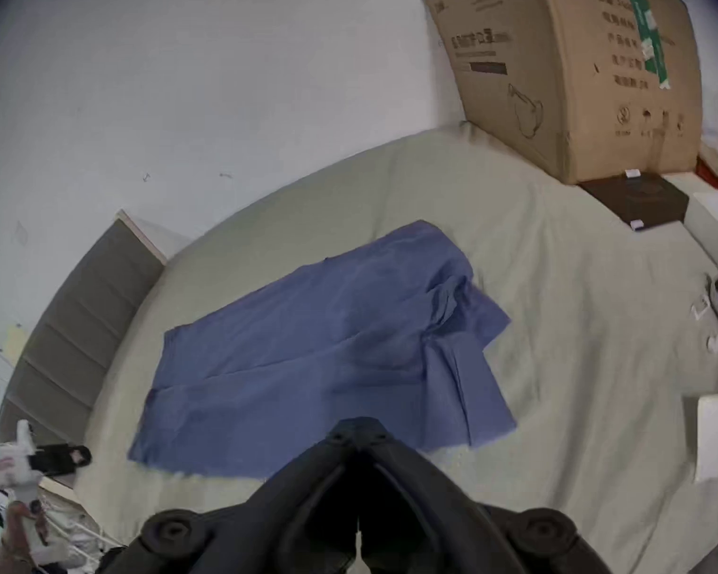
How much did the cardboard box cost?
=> Can't tell from the photo.
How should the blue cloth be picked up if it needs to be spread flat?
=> Grip it gently by two corners, lift it, and lay it down slowly so the folds open out.
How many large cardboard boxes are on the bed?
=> One.
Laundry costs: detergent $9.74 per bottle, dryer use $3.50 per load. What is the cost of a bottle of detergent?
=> A bottle of detergent costs $9.74.
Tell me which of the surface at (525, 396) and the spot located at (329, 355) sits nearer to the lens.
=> The surface at (525, 396)
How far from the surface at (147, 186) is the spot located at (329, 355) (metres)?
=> 1.206 m
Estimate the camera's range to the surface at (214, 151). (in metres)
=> 0.860 m
